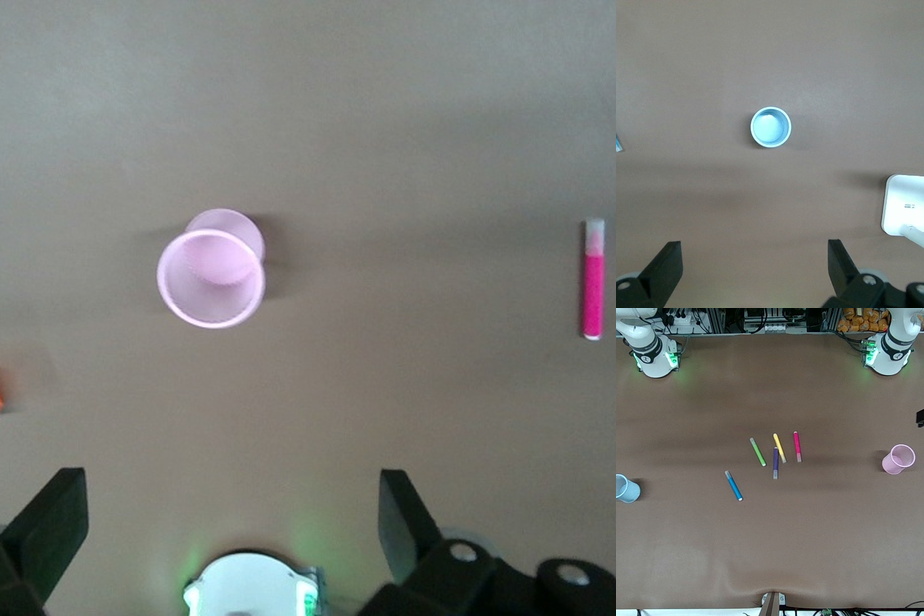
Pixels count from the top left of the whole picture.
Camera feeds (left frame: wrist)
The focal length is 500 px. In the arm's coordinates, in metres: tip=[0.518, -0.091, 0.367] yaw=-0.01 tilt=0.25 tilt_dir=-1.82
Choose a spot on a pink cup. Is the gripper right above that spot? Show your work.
Pink cup: pixel (211, 268)
Going straight down, the gripper lands at: (274, 256)
Gap right in the image ≈ -0.064 m
Gap up in the image ≈ -0.009 m
Image right, in the arm's axes = (cos(yaw), sin(yaw)) = (cos(-0.01), sin(-0.01)) = (1.000, -0.010)
Image up, in the arm's axes = (-sin(yaw), cos(yaw)) = (0.010, 1.000)
Move = gap right × image right + gap up × image up = -0.064 × (1.000, -0.010) + (-0.009) × (0.010, 1.000) = (-0.064, -0.008) m
Target = tip + move = (0.518, -0.091) + (-0.064, -0.008) = (0.454, -0.099) m
Distance to move = √((-0.064)² + (-0.008)²) = 0.064 m
Lined up (within 0.02 m)? 0.064 ≥ 0.02, so no
